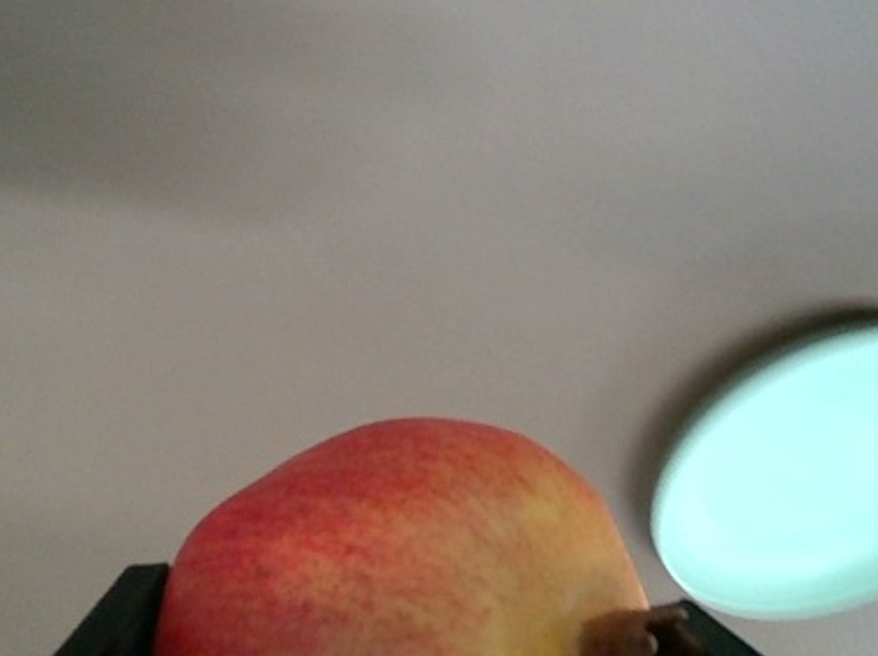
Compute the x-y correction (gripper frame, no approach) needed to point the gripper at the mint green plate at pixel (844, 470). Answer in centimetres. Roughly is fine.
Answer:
23 centimeters to the right; 11 centimeters down
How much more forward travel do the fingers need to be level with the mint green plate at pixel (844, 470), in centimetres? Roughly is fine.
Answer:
35 centimeters
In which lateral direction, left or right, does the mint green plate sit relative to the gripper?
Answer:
right
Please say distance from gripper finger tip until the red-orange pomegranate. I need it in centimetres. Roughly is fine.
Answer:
5 centimeters
